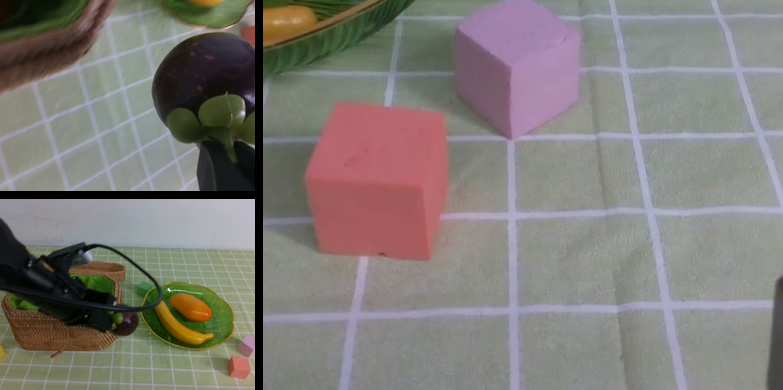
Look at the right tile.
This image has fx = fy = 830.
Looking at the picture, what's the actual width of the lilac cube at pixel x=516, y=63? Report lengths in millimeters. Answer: around 55 millimeters
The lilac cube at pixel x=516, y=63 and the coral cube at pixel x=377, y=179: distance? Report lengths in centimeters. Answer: around 7.3 centimeters
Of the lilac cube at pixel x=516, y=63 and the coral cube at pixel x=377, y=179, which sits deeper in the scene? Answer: the lilac cube
